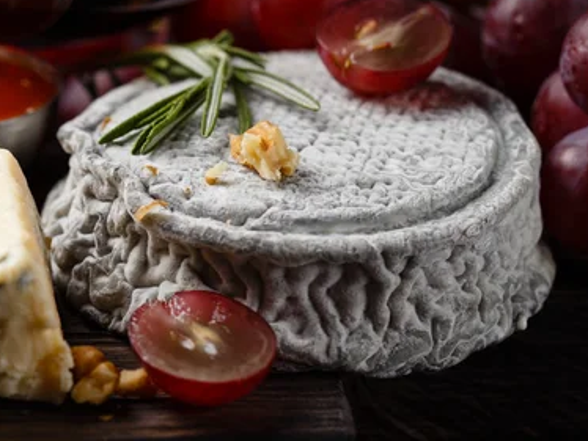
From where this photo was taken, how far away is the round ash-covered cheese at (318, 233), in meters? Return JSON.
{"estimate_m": 0.282}
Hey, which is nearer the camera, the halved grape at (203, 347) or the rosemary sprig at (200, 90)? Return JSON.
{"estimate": "halved grape"}
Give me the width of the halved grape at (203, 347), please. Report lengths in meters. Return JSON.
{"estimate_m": 0.024}
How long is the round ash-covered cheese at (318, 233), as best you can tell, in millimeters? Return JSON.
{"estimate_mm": 86}
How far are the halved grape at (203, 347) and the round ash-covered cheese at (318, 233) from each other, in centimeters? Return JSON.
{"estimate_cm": 2.8}
